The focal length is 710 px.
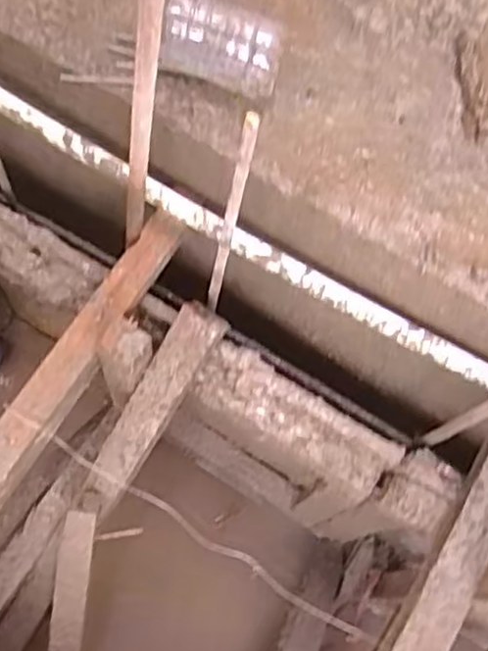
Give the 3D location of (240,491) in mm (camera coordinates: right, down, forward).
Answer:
(-6, 265, 1122)

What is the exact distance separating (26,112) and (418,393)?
0.57 metres

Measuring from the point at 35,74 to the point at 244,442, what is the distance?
2.031ft

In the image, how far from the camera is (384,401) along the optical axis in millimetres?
965

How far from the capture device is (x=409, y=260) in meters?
0.72

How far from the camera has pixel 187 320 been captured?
764 mm

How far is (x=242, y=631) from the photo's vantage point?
1088 millimetres

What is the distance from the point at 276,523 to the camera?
3.661 feet

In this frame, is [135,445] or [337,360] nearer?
[135,445]

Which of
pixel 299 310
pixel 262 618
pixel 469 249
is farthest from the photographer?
pixel 262 618

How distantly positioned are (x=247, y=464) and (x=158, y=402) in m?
0.36

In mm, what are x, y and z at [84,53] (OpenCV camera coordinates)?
(-170, -289, 759)

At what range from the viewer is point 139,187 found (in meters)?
0.71

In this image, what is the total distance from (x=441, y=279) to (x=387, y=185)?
0.11 meters

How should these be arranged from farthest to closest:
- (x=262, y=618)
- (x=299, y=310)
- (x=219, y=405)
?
(x=262, y=618), (x=299, y=310), (x=219, y=405)

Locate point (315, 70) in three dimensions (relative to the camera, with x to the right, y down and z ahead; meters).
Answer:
(0.077, -0.279, 0.788)

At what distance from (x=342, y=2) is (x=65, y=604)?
30.93 inches

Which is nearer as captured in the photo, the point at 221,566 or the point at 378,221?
the point at 378,221

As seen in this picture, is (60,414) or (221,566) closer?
(60,414)

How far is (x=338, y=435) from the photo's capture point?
79.3 centimetres

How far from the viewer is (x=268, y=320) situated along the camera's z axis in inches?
38.45

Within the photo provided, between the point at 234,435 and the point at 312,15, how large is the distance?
0.62 meters

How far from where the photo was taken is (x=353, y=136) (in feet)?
2.50
